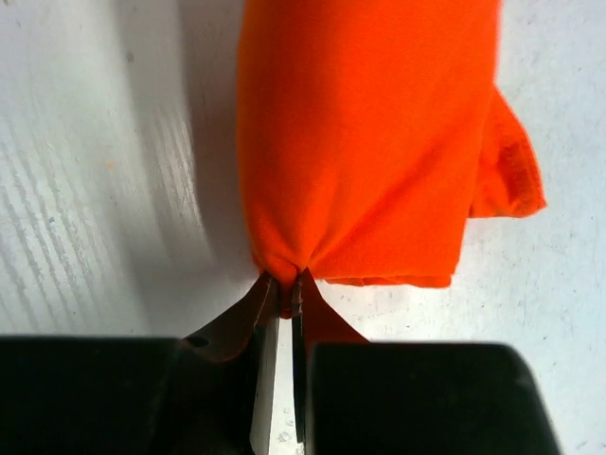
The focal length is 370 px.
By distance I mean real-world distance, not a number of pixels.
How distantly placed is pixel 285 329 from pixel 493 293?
209mm

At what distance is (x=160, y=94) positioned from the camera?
0.462 feet

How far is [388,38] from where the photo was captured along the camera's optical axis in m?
0.139

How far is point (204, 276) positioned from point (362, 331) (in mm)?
93

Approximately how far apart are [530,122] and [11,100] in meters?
0.266

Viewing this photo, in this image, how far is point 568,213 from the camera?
0.267 metres

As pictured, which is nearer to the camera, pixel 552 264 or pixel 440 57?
pixel 440 57

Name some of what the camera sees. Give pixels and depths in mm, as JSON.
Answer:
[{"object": "rolled cloth", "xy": [365, 142], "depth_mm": 145}]

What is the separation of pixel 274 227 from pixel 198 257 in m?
0.042

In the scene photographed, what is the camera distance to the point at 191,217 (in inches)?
6.06

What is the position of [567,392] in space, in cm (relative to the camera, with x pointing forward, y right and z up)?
(31.0, 22.3, -13.5)

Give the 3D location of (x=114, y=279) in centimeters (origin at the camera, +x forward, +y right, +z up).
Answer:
(14.5, -7.5, -1.8)

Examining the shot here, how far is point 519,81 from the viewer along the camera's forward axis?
22.2 centimetres

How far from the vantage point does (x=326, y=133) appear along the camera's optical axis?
0.445 feet

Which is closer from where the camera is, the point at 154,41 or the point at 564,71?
the point at 154,41

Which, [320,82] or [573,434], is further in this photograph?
[573,434]

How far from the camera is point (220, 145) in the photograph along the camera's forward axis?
0.154 m

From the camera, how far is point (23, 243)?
13.0 centimetres
